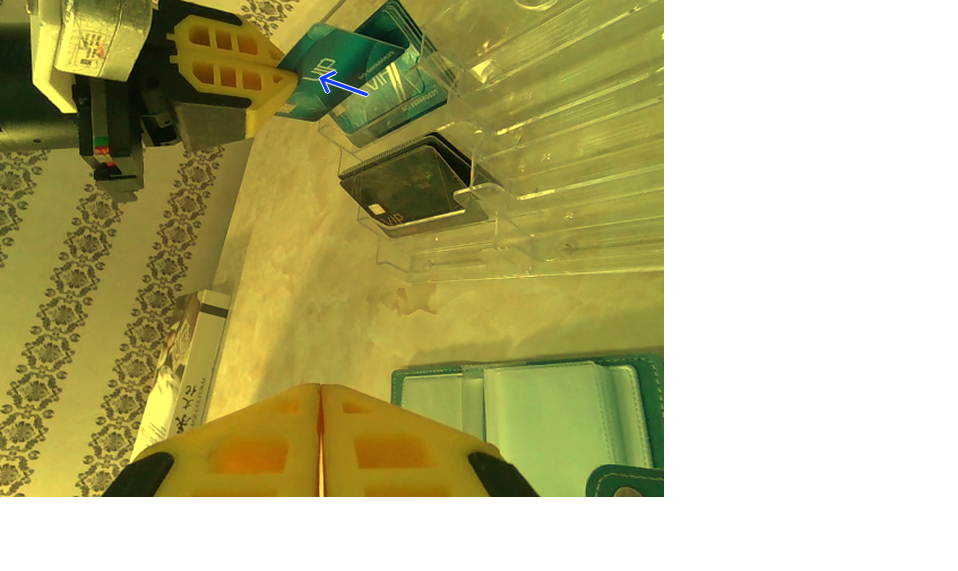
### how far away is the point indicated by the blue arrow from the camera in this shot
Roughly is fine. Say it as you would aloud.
Two hundred thirty-five millimetres

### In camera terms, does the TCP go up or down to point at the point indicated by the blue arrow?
Up

